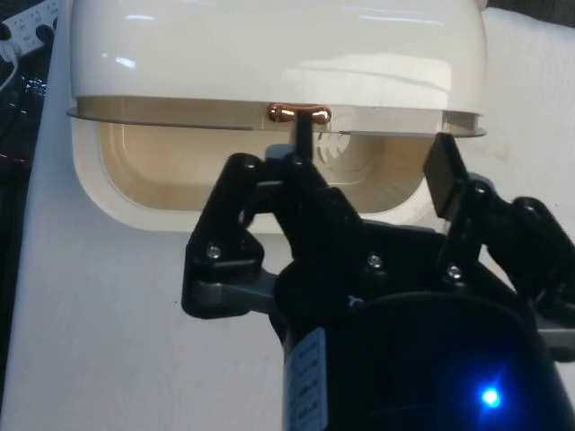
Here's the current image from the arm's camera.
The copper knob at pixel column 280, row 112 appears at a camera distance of 376 mm.
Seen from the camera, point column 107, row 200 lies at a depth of 490 mm.
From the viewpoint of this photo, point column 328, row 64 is 370 mm away.
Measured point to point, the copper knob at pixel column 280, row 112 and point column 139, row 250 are 337 mm apart.
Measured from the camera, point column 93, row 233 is 635 mm away.
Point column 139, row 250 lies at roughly 647 mm from the camera.
